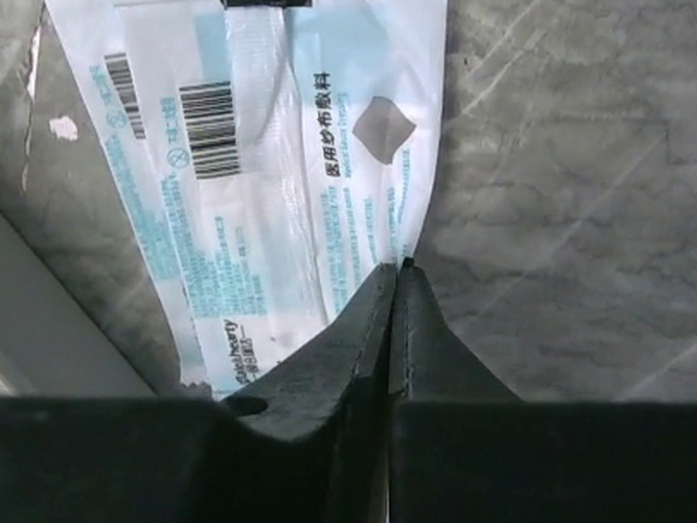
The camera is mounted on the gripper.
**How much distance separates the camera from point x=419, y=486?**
3 centimetres

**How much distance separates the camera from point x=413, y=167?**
14 centimetres

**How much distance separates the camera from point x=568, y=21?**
12 centimetres

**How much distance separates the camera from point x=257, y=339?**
17 centimetres

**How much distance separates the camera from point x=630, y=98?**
13 centimetres

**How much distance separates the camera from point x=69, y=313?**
18 centimetres

